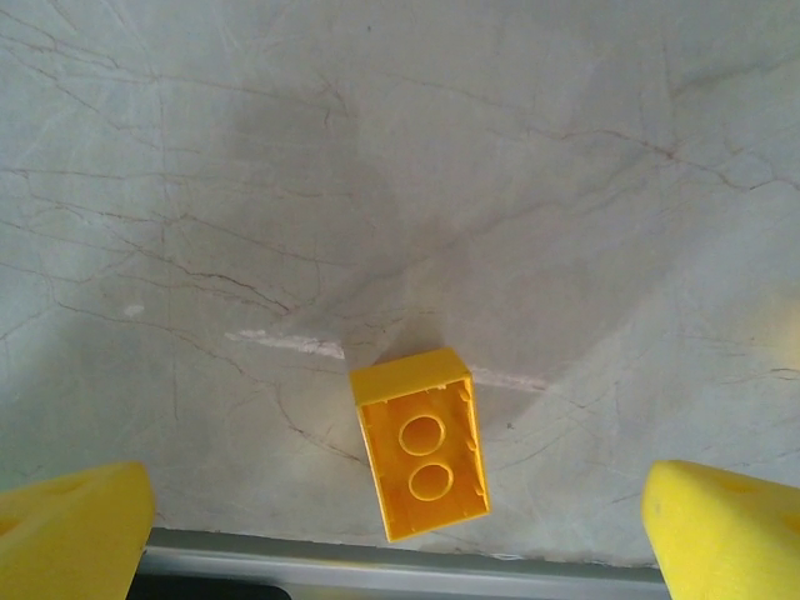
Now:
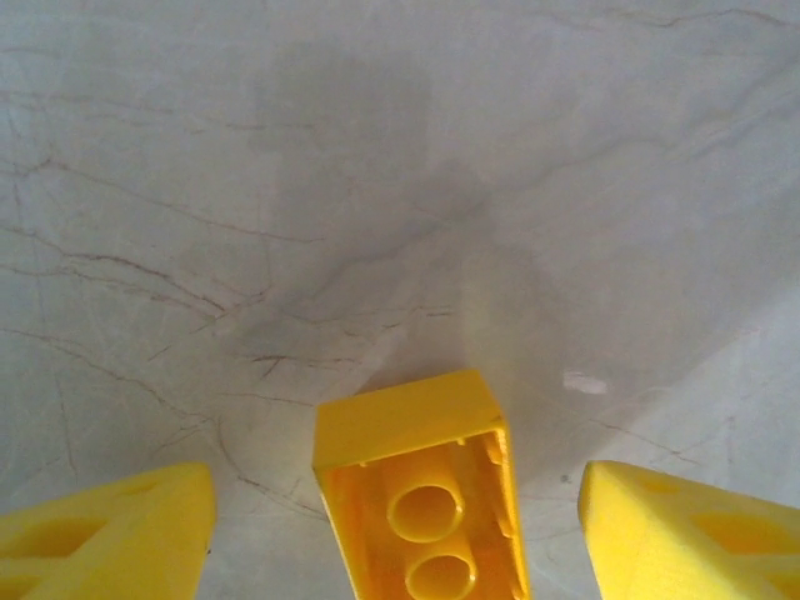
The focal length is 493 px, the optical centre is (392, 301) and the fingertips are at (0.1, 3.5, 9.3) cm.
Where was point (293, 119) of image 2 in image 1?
[339, 190]
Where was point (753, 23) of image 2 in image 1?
[611, 137]
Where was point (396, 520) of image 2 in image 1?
[403, 441]
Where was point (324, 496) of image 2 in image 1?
[361, 423]
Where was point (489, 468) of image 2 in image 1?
[460, 406]
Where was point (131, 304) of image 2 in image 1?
[228, 306]
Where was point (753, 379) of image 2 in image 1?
[629, 355]
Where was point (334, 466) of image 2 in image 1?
[368, 402]
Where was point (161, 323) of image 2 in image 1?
[246, 318]
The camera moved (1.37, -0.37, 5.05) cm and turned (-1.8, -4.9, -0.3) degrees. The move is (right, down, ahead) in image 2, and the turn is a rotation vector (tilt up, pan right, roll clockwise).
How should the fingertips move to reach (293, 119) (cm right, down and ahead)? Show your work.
Same point in image 1: (339, 190)
Lens distortion: small
Without the rotation = (339, 190) rotated by (1.8, 4.9, 0.3) degrees = (382, 174)
Parallax in x = 382 - 293 = 89 px
Pixels from centre = 382 - 392 = -10 px
Depth = (focal length × move right - pixels from centre × move ahead) / parallax = (493 × 1.37 - (-10) × 5.05) / 89 = (675.41 - (-50.5)) / 89 = 725.91 / 89 = 8.2 cm
Right of the camera = (x - centre x) × depth / focal length = (293 - 392) × 8.2 / 493 = -1.6 cm
Down from the camera = (y - centre y) × depth / focal length = (119 - 301) × 8.2 / 493 = -3.0 cm
Offset = (right, down, depth) - fingertips = (-1.6, -3.0, 8.2) - (0.1, 3.5, 9.3) = (-1.7, -6.5, -1.1) cm
Between the fingers? no
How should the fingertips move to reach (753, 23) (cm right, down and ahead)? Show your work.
Same point in image 1: (611, 137)
Lens distortion: small
Without the rotation = (611, 137) rotated by (1.8, 4.9, 0.3) degrees = (667, 113)
Parallax in y = 113 - 23 = 90 px
Pixels from centre = 113 - 301 = -188 px
Depth = (focal length × move down - pixels from centre × move ahead) / parallax = (493 × (-0.37) - (-188) × 5.05) / 90 = (-182.41 - (-949.4)) / 90 = 766.99 / 90 = 8.5 cm
Right of the camera = (x - centre x) × depth / focal length = (753 - 392) × 8.5 / 493 = 6.2 cm
Down from the camera = (y - centre y) × depth / focal length = (23 - 301) × 8.5 / 493 = -4.8 cm
Offset = (right, down, depth) - fingertips = (6.2, -4.8, 8.5) - (0.1, 3.5, 9.3) = (6.1, -8.3, -0.8) cm
Between the fingers? no
